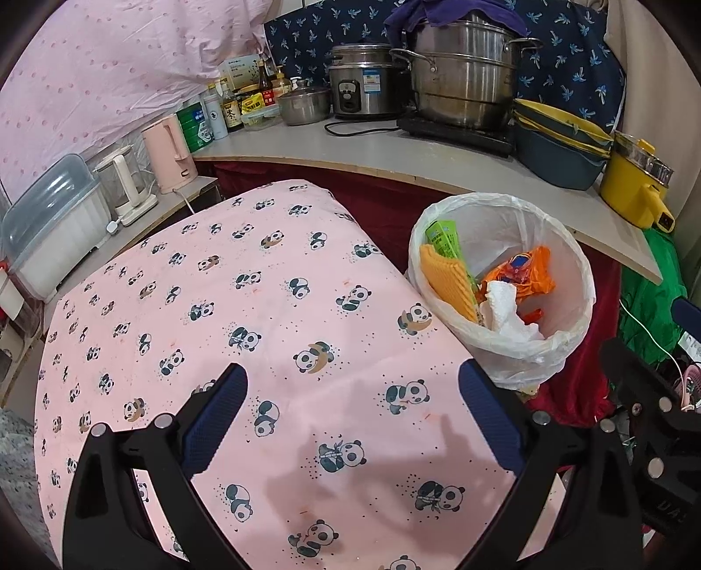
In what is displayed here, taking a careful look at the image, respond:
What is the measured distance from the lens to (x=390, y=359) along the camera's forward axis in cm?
22.9

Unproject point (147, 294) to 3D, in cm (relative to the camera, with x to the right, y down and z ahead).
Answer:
(-31.1, 1.4, 32.6)

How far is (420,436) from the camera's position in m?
0.179

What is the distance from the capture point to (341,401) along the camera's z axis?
8.19 inches

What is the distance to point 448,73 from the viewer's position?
0.406m

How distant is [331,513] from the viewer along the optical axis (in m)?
0.144

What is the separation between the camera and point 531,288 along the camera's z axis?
0.343 meters

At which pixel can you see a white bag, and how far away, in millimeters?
(565, 263), 295 millimeters

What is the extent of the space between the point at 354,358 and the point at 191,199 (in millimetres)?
691

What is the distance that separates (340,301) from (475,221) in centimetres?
25.1

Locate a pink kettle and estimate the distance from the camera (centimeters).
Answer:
(171,154), 62.3 centimeters

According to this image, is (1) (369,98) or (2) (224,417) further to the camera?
(1) (369,98)

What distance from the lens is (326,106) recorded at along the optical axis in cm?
75.5

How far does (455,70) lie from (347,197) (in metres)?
0.407

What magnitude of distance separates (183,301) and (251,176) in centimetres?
54.2

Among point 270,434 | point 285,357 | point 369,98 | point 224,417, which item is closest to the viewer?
point 224,417

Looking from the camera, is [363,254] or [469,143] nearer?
[363,254]

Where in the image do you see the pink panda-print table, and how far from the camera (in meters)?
(272, 307), 0.285 meters

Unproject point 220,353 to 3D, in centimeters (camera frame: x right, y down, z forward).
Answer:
(-13.5, 7.1, 25.1)

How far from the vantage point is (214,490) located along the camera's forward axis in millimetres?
154
